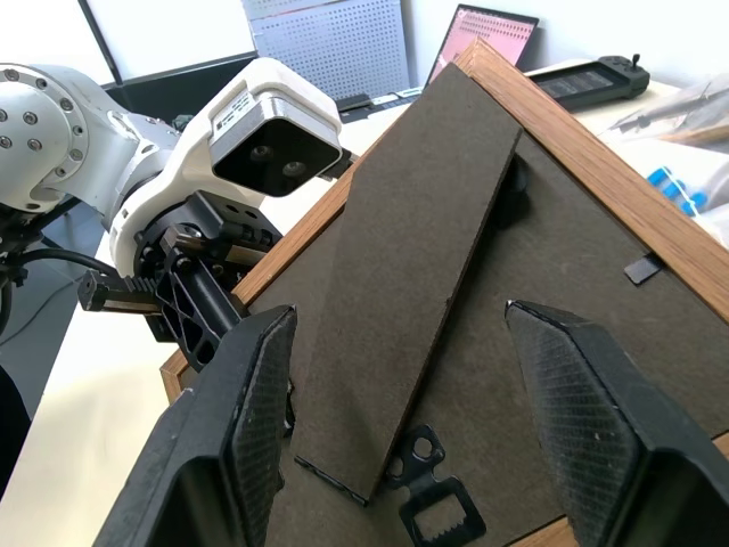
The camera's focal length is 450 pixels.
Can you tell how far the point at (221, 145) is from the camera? About 6.8 inches
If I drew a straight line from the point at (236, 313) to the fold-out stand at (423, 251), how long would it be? About 2.9 inches
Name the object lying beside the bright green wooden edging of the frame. The frame's wooden edging is brown, not bright green, and a black handheld-looking device lies beyond it.
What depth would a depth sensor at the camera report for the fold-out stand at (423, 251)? About 5.1 inches
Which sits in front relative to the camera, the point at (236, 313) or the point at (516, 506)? The point at (516, 506)
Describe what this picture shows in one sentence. Dark gripper fingers are over the back of a wooden picture frame lying on a pale table, with a white robot arm at the left and various items in the background.
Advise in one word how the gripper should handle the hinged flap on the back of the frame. Gently
